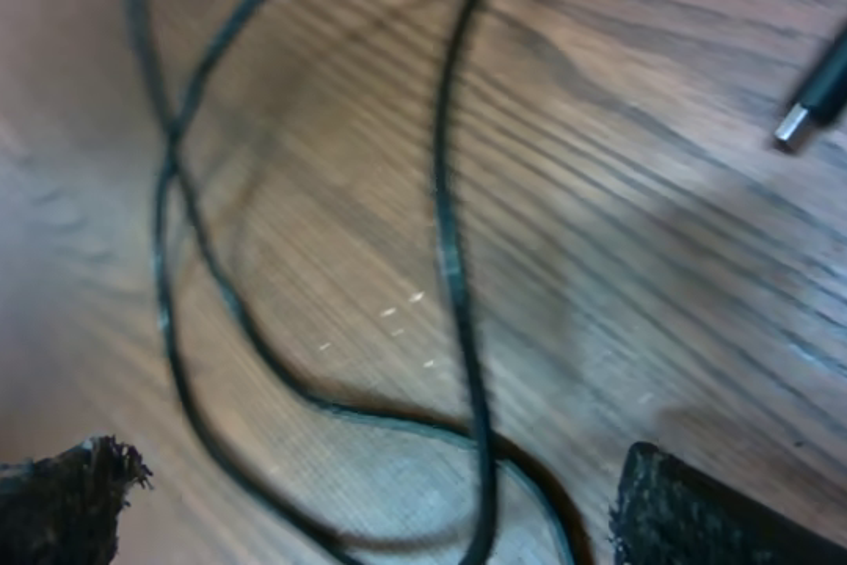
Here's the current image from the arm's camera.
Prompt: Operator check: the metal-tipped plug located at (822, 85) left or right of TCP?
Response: Right.

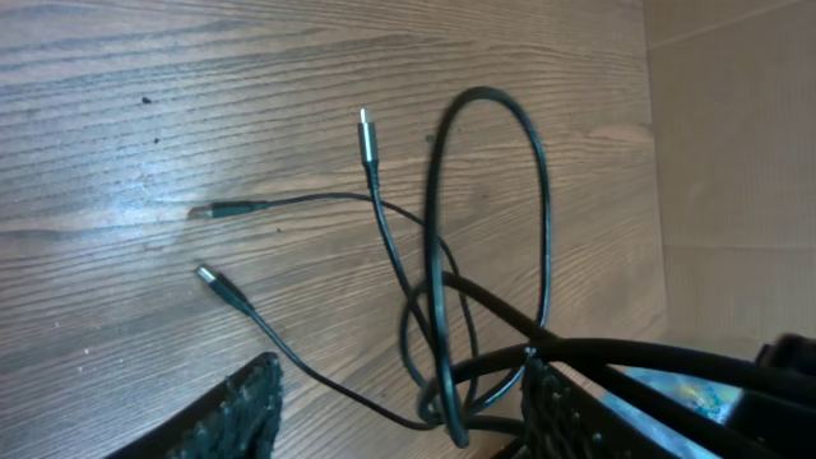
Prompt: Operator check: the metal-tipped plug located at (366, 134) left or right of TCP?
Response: Left.

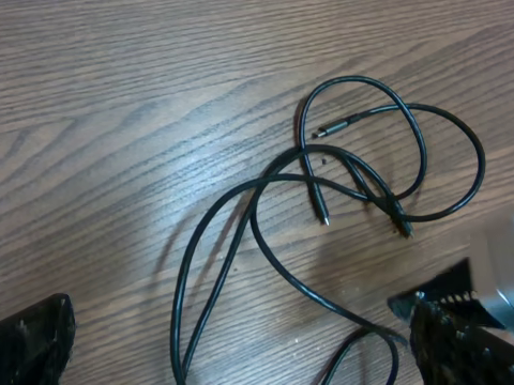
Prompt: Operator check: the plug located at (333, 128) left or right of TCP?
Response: Right.

